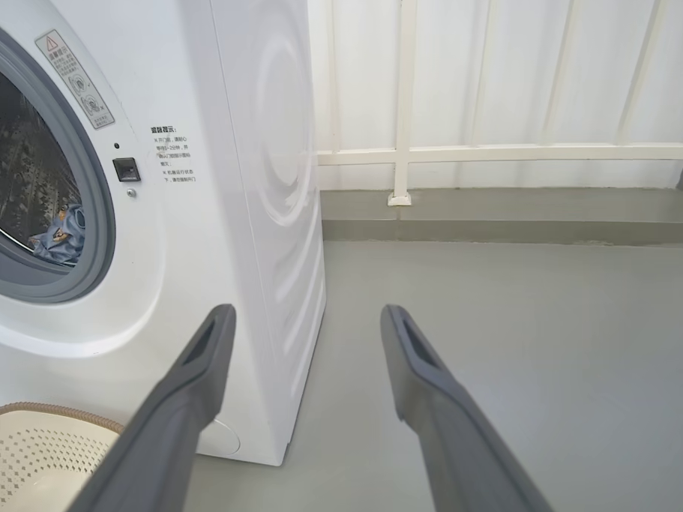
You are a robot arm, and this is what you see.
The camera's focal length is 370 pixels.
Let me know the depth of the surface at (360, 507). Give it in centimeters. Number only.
48.1
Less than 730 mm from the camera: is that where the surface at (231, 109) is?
yes
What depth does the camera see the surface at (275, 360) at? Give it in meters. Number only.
0.466
